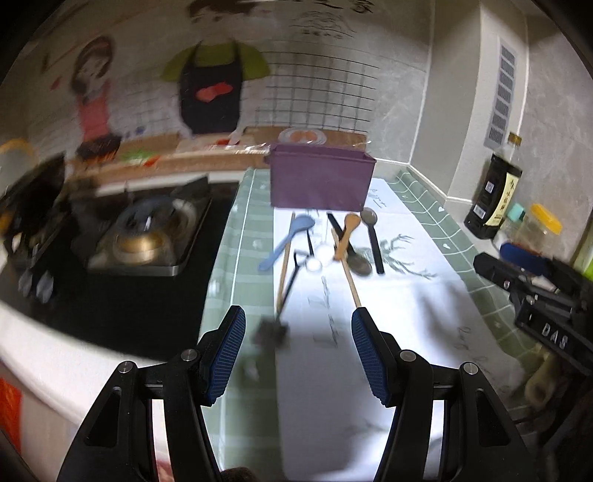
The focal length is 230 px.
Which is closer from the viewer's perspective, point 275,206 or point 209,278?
point 209,278

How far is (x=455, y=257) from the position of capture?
13.76 inches

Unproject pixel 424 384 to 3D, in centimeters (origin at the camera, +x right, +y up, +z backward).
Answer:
(4.2, -4.4, -5.7)

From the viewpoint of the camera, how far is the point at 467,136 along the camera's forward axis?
33.4cm

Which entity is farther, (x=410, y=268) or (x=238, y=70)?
(x=238, y=70)

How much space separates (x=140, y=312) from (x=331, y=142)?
0.547 m

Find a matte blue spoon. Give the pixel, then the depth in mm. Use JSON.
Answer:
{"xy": [285, 239], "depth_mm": 350}

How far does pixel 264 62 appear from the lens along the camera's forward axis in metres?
0.385

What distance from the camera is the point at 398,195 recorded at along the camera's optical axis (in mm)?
519

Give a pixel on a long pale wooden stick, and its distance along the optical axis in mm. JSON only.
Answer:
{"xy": [348, 276], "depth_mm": 299}

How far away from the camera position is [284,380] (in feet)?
0.626

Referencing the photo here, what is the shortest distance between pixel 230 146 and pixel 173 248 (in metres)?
0.341

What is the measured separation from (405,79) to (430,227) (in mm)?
393

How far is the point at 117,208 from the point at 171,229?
0.224 metres

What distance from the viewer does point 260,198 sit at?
441mm

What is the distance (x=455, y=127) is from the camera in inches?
14.19

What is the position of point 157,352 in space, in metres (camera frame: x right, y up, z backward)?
(-0.148, -0.107, -0.190)

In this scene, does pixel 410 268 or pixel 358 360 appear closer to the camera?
pixel 358 360

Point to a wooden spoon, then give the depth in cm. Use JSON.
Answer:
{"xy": [346, 233], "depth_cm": 36.2}

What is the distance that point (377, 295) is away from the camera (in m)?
0.279

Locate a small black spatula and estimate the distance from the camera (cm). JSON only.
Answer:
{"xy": [272, 329], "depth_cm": 23.2}
